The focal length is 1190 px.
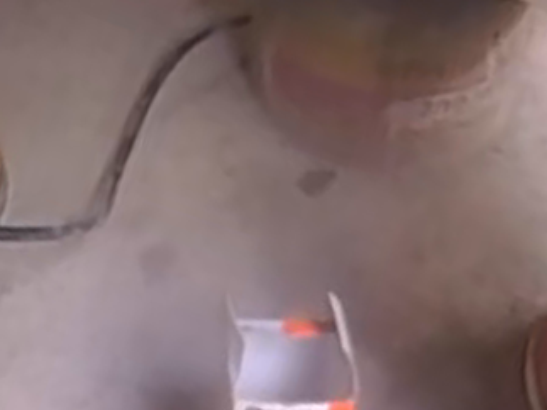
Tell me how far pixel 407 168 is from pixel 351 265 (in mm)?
79

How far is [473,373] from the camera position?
1.987 feet

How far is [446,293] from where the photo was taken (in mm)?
644

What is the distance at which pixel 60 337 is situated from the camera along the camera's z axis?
0.602 meters

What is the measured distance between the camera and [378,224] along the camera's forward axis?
2.207 ft

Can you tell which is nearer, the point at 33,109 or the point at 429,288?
the point at 429,288

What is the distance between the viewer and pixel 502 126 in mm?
718

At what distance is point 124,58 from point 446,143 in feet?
0.678

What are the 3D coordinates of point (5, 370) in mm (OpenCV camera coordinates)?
(-133, 83, 589)

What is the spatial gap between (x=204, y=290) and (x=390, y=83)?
0.150 meters

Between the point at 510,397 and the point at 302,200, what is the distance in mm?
161

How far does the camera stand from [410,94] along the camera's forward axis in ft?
2.149

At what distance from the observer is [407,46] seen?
0.632m

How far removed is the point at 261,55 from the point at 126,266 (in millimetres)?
145

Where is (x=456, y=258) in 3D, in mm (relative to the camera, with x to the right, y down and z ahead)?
(98, 28, 659)

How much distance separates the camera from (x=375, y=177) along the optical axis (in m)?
0.693

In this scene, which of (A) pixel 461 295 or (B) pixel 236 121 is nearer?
(A) pixel 461 295

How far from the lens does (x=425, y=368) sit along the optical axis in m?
0.607

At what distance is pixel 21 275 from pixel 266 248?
0.439 ft

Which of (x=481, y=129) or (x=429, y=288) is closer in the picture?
(x=429, y=288)

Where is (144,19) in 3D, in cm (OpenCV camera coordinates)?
(-8.3, -12.0, 76.6)
